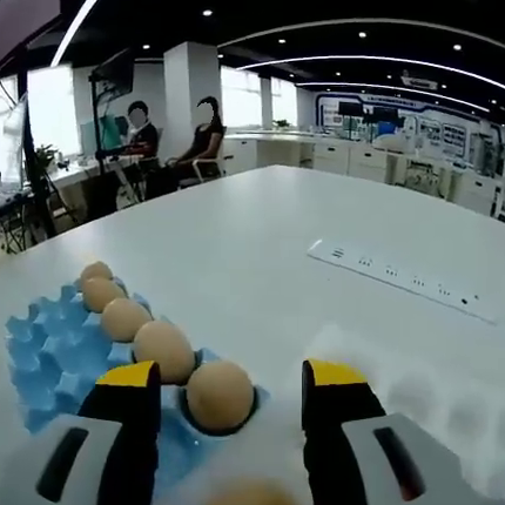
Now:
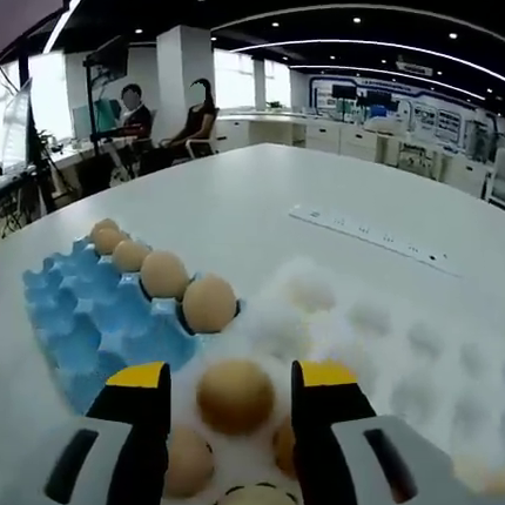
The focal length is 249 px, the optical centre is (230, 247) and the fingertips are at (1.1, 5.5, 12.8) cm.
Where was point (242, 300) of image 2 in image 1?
[260, 388]
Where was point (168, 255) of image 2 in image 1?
[169, 327]
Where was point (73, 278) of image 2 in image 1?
[57, 341]
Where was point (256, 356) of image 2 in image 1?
[276, 468]
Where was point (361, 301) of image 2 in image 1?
[396, 375]
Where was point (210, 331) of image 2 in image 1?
[222, 431]
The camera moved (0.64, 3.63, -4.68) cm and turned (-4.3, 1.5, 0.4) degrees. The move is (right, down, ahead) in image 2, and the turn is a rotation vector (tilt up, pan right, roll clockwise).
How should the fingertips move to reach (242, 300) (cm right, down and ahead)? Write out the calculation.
In image 1: (260, 388)
Lens distortion: too large to triangulate
Depth by eye ~ 19.1 cm
Right of the camera = (x - centre x) * depth / focal length = (242 - 230) * 19.1 / 249 = 0.9 cm
Down from the camera = (y - centre y) * depth / focal length = (300 - 247) * 19.1 / 249 = 4.1 cm
From the fingertips = (right, down, depth) - fingertips = (0.9, 4.1, 19.1) - (1.1, 5.5, 12.8) = (-0.2, -1.4, 6.3) cm
Between the fingers? no
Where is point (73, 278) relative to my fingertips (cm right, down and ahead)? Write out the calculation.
In image 1: (57, 341)
Lens distortion: too large to triangulate
Depth by eye ~ 20.7 cm
Right of the camera ~ -15.3 cm
Down from the camera ~ 3.0 cm
From the fingertips = (right, down, depth) - fingertips = (-15.3, 3.0, 20.7) - (1.1, 5.5, 12.8) = (-16.4, -2.5, 7.9) cm
Between the fingers? no
